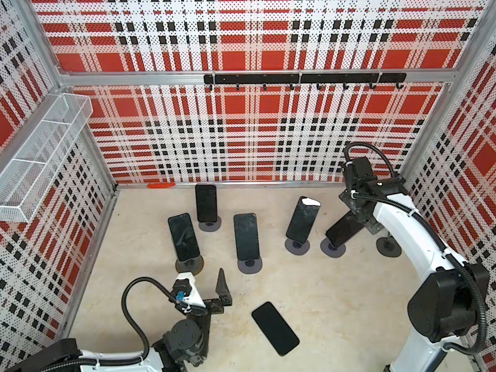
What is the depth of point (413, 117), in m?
1.04
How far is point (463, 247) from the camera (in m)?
0.92
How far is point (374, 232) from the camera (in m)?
0.79
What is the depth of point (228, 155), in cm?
119.3
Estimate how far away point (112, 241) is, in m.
1.06
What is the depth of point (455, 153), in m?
0.95
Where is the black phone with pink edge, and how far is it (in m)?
(304, 215), 0.970 m
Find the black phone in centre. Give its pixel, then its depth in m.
(246, 239), 0.938 m
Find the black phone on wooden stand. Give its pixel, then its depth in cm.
(182, 228), 91.8 cm
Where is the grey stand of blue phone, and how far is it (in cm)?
(328, 249), 103.4 cm
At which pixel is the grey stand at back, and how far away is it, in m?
(209, 226), 1.105 m
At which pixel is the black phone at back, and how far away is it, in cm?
(206, 195), 101.1 cm
